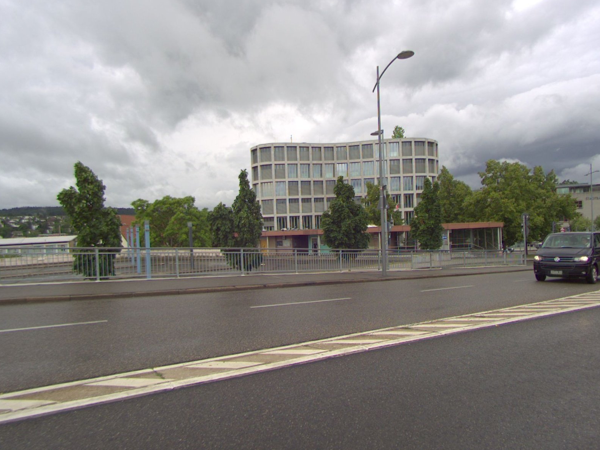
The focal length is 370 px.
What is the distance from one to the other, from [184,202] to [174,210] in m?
6.81

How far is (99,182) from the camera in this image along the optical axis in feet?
40.4

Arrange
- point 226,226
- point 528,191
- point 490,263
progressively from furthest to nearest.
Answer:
point 528,191
point 490,263
point 226,226

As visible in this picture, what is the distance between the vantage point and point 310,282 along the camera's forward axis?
13055 millimetres

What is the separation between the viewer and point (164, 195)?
52675 mm

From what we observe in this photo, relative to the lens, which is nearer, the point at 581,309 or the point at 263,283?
the point at 581,309

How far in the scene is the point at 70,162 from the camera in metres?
11.9

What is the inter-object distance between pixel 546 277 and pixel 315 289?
32.8 ft

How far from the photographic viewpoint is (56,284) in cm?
1001

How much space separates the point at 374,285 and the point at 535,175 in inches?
1862

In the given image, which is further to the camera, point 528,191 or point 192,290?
point 528,191

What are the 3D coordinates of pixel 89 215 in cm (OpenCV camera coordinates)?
(-703, -30, 1216)

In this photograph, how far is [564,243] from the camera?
1546cm

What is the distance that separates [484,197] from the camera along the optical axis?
48.7 metres

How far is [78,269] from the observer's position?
484 inches

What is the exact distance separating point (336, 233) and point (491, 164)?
36.9 m

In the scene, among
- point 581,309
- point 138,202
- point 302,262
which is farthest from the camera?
point 138,202

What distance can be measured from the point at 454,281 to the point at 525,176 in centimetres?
4684

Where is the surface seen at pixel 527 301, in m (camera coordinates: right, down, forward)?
(5.23, 1.70, 8.92)

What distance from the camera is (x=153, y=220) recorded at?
174 ft

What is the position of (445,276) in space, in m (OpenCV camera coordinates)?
(6.15, 2.10, 16.19)

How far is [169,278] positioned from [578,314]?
10.5 m

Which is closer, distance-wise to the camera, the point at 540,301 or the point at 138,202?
the point at 540,301
